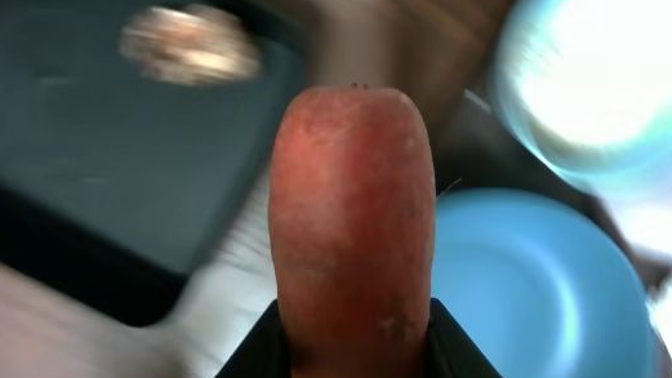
**Question:** What's the straight distance from the spot at pixel (19,263) over to the spot at pixel (561,198)? [inches] Digits only.
**Answer:** 13.7

**Question:** how far the spot at pixel (534,152) from the spot at pixel (508,93)
[inches] Digits only.
**Answer:** 1.6

**Question:** what's the real distance the spot at pixel (120,9) to the spot at pixel (519,187)
[inches] Digits only.
**Answer:** 10.6

**Question:** Guess how far the spot at pixel (534,152) is from the lens. [inches] Digits only.
**Answer:** 9.8

**Question:** what depth is the spot at pixel (151,208) at
[inches] Digits only.
**Answer:** 10.5

**Question:** I want to know how far the spot at pixel (561,198) is from the camera. [inches] Digits only.
**Answer:** 10.7

**Question:** What's the range from the camera to the spot at pixel (19,263)? [inches] Digits only.
**Answer:** 10.6

